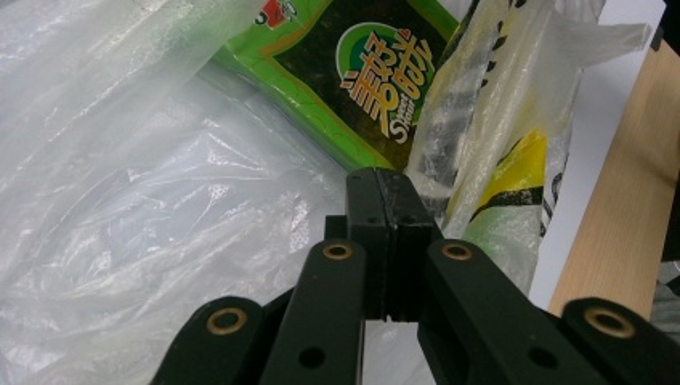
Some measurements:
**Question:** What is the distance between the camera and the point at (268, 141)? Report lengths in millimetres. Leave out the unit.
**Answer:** 138

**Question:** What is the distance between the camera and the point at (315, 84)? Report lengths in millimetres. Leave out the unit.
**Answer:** 129

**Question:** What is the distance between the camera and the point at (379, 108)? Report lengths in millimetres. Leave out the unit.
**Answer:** 140

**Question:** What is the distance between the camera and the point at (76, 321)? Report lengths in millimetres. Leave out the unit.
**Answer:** 100

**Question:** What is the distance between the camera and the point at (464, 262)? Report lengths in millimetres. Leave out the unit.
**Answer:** 71

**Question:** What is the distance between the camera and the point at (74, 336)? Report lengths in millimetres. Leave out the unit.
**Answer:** 99

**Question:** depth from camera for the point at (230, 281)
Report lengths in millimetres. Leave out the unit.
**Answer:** 118

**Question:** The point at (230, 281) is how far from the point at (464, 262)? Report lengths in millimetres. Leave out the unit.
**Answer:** 80

